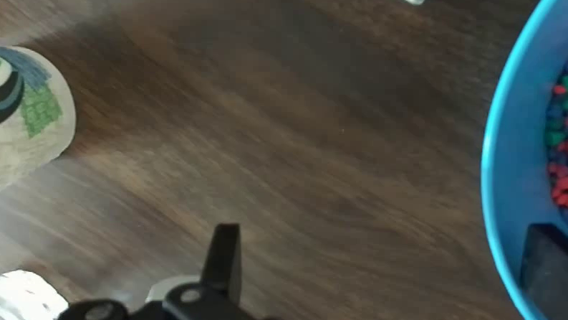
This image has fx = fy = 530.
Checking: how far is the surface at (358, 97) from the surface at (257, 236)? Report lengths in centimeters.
8.3 cm
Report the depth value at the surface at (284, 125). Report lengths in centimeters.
23.3 cm
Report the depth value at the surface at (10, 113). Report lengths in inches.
8.4 in
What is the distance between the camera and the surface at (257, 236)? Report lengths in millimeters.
252 mm
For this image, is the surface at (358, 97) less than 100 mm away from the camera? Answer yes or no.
no
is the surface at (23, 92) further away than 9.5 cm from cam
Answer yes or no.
yes
